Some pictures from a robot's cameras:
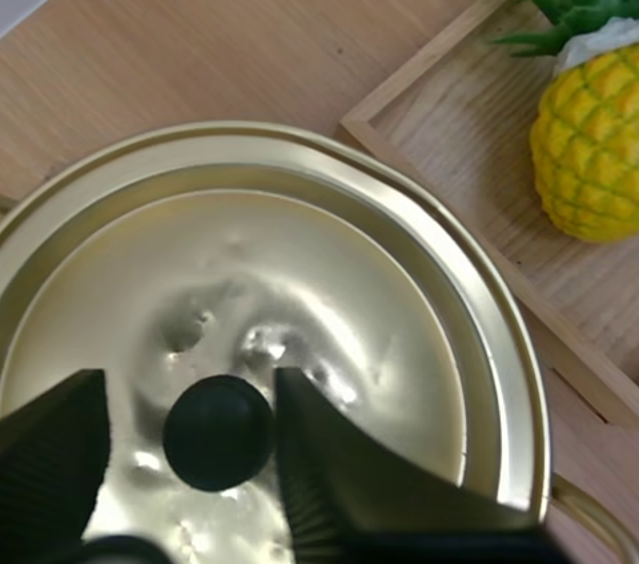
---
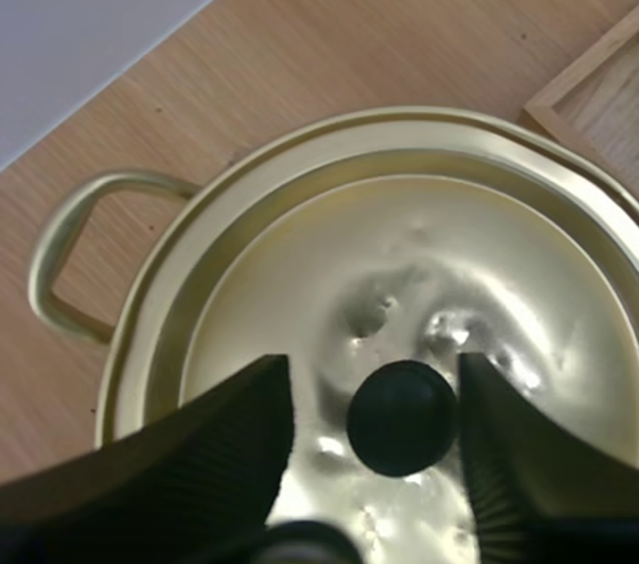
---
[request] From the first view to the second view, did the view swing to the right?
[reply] No
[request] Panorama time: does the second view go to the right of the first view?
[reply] No
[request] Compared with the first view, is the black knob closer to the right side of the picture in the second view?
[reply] Yes
